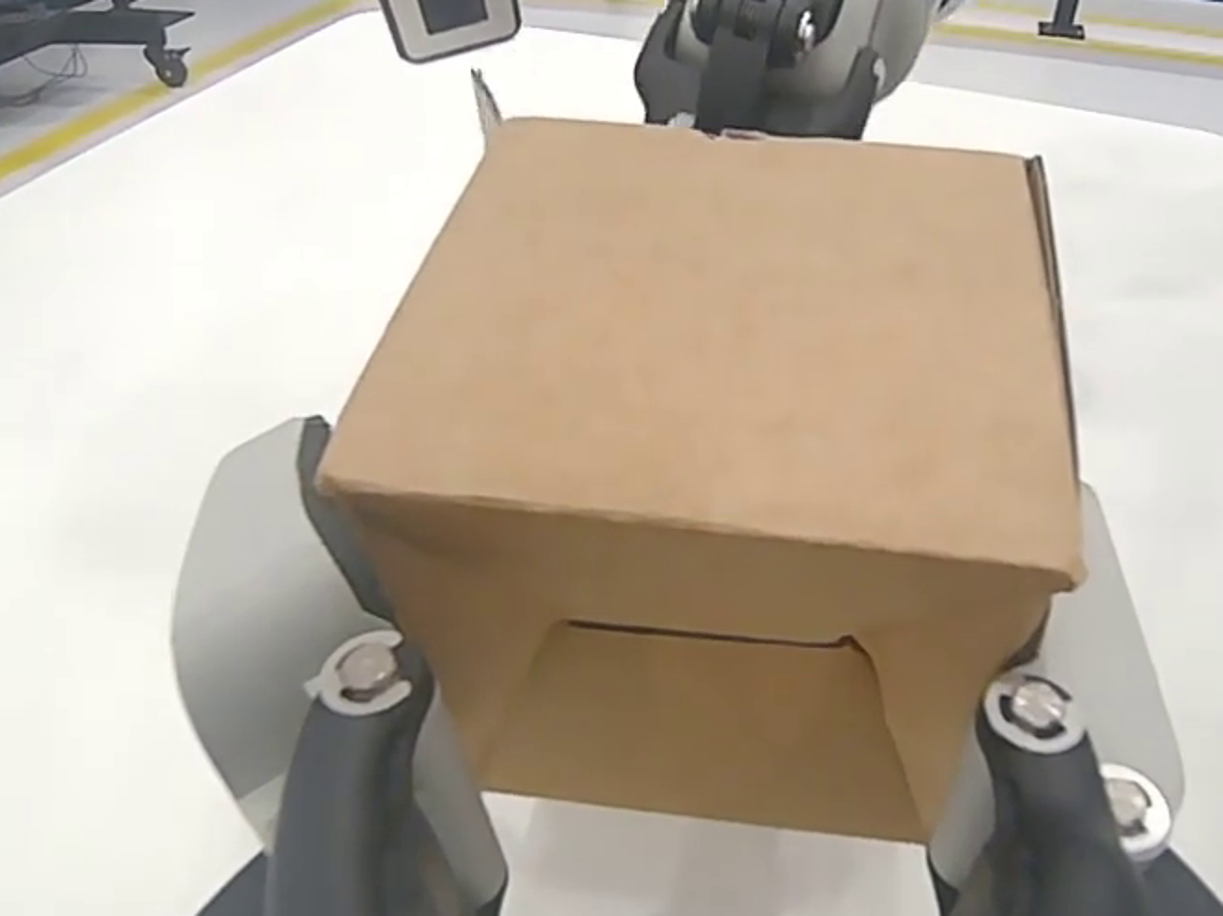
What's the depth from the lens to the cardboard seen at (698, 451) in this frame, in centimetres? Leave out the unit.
9.4
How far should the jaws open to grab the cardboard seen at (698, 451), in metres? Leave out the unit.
0.079
